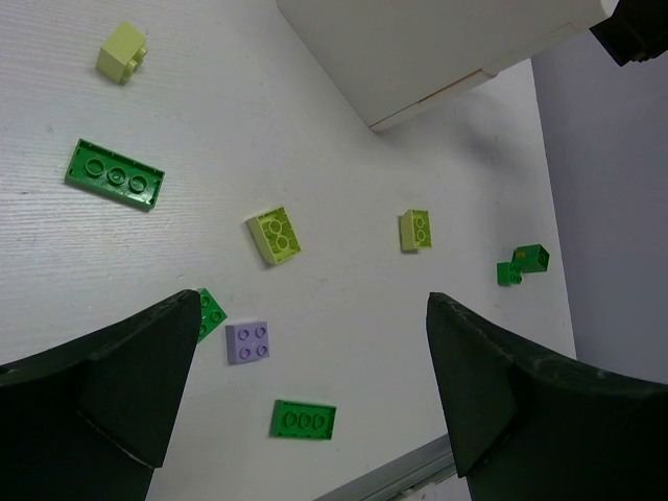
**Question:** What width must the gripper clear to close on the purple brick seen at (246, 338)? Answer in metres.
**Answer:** 0.036 m

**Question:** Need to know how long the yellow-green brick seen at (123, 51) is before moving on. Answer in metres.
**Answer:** 0.043 m

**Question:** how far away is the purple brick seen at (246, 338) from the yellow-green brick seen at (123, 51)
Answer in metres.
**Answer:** 0.243 m

